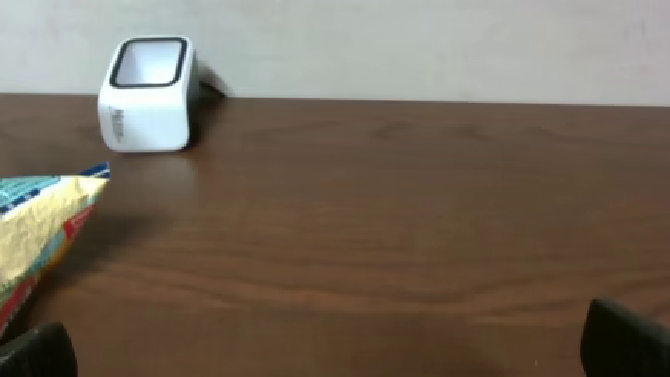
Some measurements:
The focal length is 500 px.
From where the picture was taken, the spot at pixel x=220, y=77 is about 594 millimeters away.
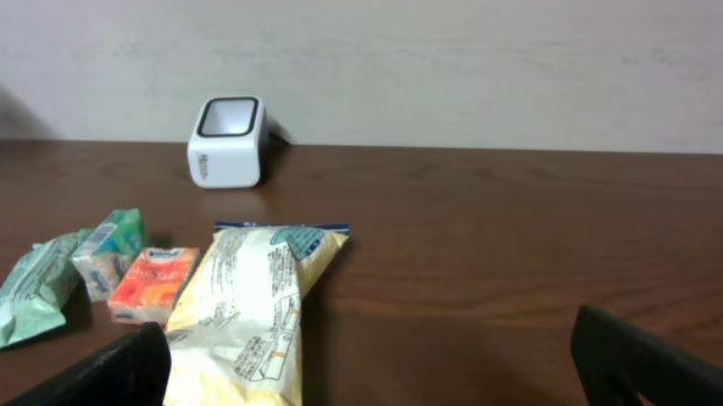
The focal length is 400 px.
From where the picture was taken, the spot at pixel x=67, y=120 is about 652 millimeters away.
